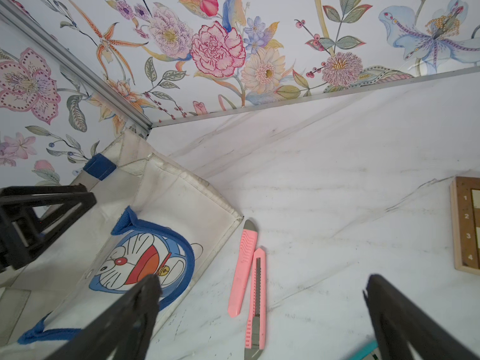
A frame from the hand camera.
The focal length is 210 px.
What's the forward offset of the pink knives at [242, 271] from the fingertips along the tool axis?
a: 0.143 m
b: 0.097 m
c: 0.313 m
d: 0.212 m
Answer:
d
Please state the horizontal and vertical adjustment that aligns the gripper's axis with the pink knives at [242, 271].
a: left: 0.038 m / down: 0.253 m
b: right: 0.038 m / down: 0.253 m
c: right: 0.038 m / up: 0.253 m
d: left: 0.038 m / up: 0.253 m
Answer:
a
